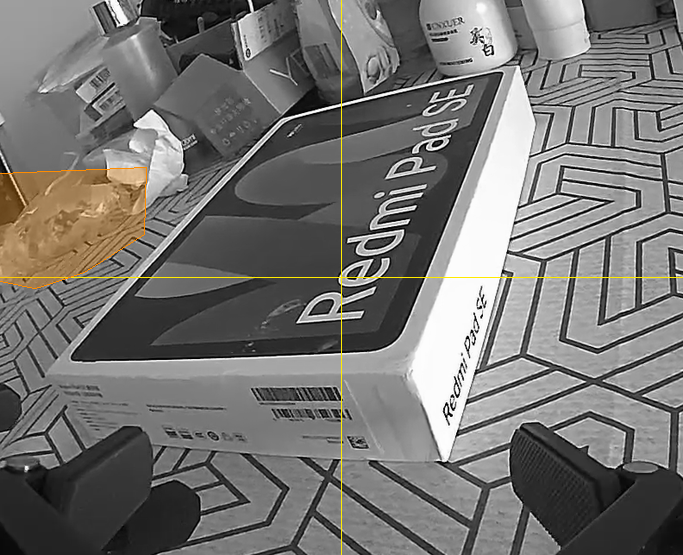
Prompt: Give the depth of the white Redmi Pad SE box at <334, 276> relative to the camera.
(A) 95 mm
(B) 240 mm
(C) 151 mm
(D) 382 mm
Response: B

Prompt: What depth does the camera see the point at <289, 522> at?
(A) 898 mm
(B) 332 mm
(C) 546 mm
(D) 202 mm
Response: D

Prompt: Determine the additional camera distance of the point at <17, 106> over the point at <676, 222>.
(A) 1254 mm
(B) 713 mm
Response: B

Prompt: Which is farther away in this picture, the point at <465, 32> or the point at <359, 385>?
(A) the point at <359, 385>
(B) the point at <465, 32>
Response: B

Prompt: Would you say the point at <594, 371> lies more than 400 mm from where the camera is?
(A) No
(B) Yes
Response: A

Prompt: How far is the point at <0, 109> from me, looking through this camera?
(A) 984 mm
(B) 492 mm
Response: A

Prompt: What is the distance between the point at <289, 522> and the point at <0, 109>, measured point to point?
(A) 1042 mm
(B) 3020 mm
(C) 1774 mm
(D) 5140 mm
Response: A

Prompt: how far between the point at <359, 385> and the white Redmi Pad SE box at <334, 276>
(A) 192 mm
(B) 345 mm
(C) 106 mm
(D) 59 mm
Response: D

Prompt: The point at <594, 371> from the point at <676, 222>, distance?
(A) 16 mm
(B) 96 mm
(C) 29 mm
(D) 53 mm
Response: B

